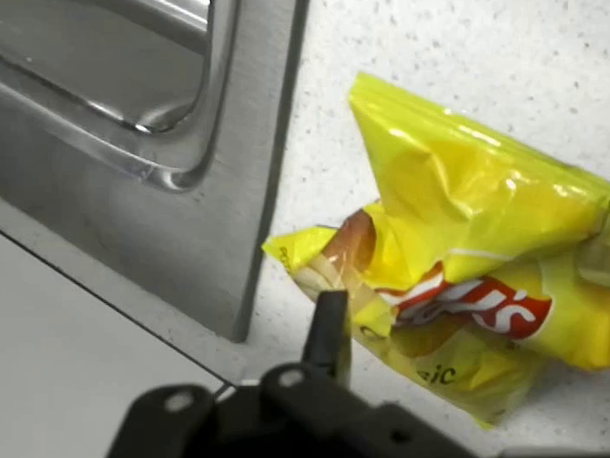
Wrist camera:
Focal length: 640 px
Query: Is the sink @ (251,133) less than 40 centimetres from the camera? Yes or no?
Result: yes
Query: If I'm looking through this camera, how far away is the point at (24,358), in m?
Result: 0.376 metres
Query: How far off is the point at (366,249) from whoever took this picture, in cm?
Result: 21.4 centimetres
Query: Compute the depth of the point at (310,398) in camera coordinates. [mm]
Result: 110 millimetres
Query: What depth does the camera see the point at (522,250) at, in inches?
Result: 7.4 inches
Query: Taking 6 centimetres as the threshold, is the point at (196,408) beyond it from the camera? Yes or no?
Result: yes
